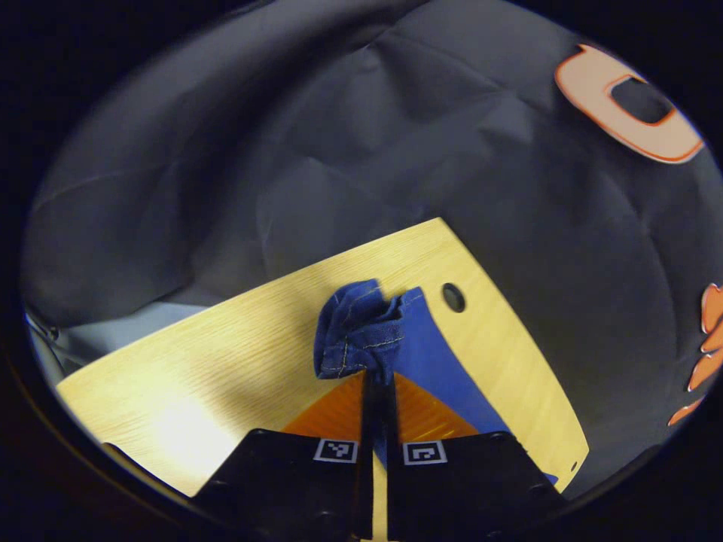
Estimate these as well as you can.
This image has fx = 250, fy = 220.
* **estimated depth of point (394, 421):** 0.083 m
* **depth reading for point (443, 424):** 0.076 m
* **point (330, 403) vs point (400, 428) depth delta:** 0.024 m
* **viewer distance to point (413, 399):** 0.103 m
* **farther item, point (350, 309) vs point (360, 407):** Point (350, 309)
* **point (394, 421) distance from point (350, 309):** 0.109 m
* **measured distance point (330, 403) to point (443, 424):** 0.054 m
